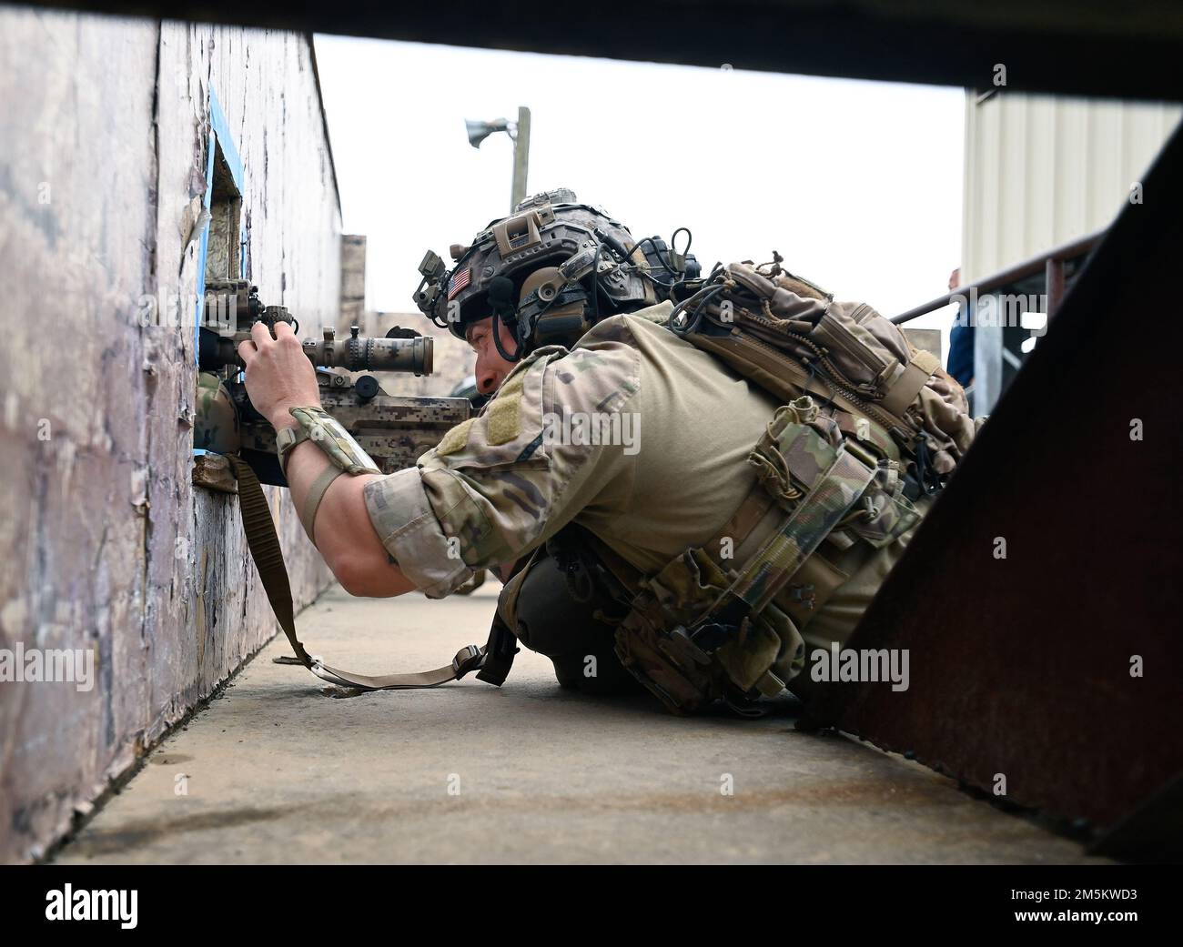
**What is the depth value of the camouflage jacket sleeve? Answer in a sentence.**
The distance from the camera to the camouflage jacket sleeve is 180 centimetres.

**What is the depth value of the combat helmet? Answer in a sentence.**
The distance from the camera to the combat helmet is 216 centimetres.

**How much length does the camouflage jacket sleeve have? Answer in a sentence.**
The longest measurement of the camouflage jacket sleeve is around 37 centimetres.

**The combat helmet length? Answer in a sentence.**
Lengthwise, the combat helmet comes in at around 40 centimetres.

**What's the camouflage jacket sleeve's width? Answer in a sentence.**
The camouflage jacket sleeve measures 16 centimetres across.

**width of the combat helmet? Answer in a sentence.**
For the combat helmet, the width is 22 centimetres.

